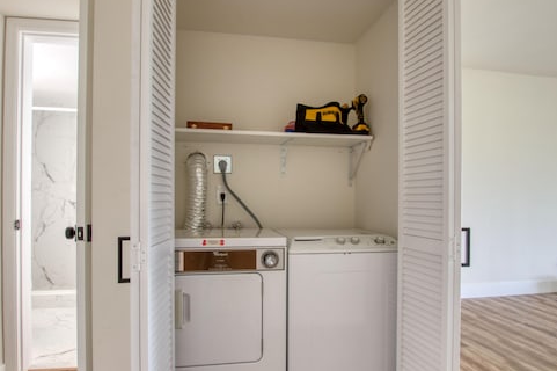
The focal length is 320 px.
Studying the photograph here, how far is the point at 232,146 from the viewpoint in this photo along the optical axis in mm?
2385

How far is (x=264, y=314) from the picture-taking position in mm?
1680

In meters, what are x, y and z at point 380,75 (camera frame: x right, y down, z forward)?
(0.69, -0.73, 2.19)

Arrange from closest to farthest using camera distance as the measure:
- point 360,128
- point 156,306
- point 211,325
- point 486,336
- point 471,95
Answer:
point 156,306
point 211,325
point 360,128
point 486,336
point 471,95

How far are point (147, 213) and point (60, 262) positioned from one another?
3686 mm

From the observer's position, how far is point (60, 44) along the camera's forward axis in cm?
236

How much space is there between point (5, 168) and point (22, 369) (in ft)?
4.60

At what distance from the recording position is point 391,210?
2.00 metres

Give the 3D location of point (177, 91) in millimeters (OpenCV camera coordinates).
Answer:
(-734, -686, 2373)

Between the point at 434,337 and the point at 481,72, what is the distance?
3814 mm

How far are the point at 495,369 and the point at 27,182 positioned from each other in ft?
12.0

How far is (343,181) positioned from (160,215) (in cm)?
161

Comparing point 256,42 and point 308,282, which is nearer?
point 308,282

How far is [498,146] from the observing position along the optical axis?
4.05 metres

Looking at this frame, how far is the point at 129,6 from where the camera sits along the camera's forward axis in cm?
160

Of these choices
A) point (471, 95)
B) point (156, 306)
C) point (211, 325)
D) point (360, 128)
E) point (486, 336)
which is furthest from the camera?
point (471, 95)

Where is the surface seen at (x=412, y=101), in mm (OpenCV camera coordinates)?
(675, -419, 1632)

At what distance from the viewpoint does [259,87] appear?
8.15 ft

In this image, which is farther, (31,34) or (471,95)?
(471,95)

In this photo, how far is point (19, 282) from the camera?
2201mm

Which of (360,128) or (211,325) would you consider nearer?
(211,325)

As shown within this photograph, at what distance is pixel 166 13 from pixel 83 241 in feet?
3.65

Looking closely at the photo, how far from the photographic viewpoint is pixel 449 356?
1337mm
